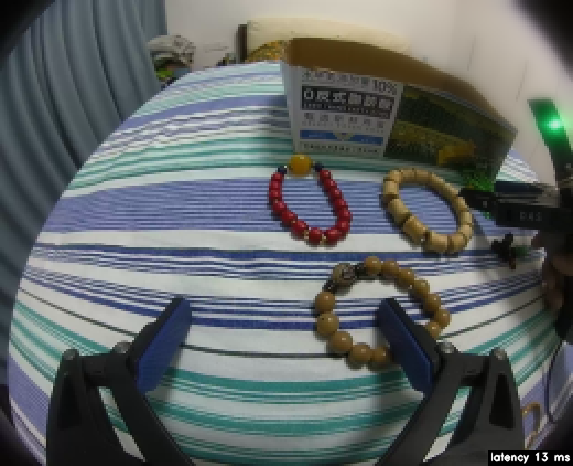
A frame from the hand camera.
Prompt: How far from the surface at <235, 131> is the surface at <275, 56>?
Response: 186.2 centimeters.

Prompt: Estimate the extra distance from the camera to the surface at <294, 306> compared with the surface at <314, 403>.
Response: 2.9 centimeters.

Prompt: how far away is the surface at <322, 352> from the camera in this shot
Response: 9.6 centimeters.

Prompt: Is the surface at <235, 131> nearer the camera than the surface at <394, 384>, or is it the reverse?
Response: The surface at <394, 384>.

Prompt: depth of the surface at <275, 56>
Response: 141.6 centimeters.

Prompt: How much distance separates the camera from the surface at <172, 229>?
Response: 14.0 centimeters.

